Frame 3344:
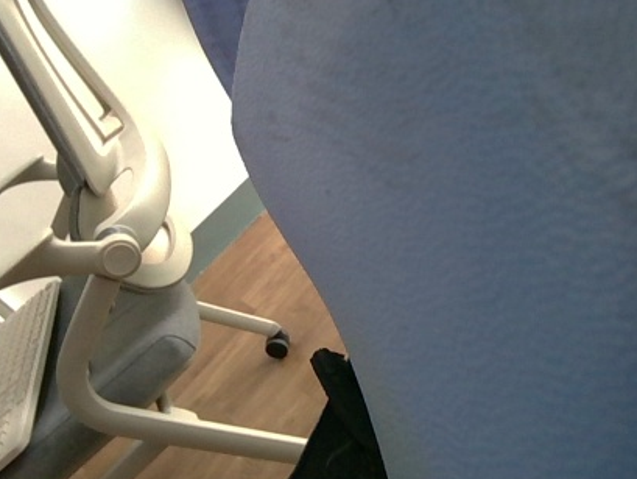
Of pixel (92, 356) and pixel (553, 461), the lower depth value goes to pixel (553, 461).
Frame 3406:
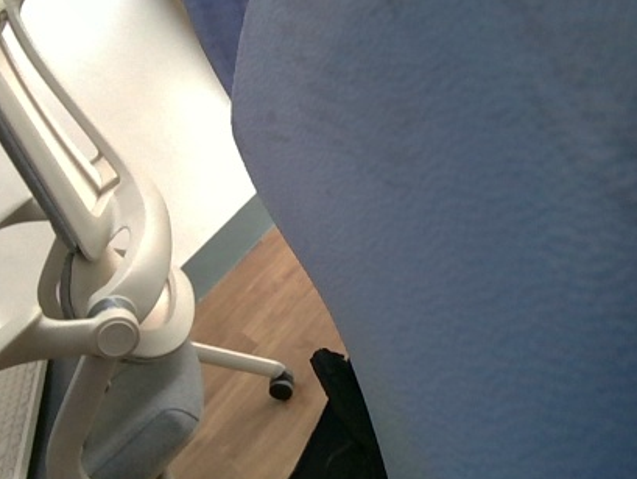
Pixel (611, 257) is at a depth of 10.0 centimeters.
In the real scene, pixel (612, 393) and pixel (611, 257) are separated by 2.2 centimeters, point to point.
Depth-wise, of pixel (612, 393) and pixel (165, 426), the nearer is pixel (612, 393).
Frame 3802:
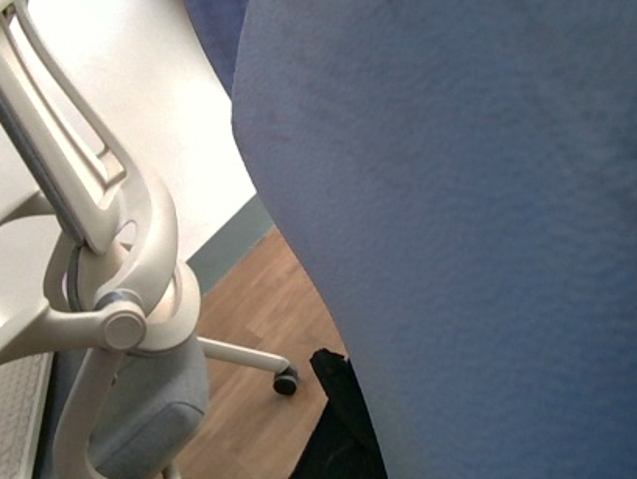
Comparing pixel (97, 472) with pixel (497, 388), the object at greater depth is pixel (97, 472).
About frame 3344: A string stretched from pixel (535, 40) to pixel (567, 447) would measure 4.4 centimeters.
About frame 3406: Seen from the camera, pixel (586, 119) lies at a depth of 10.5 centimeters.
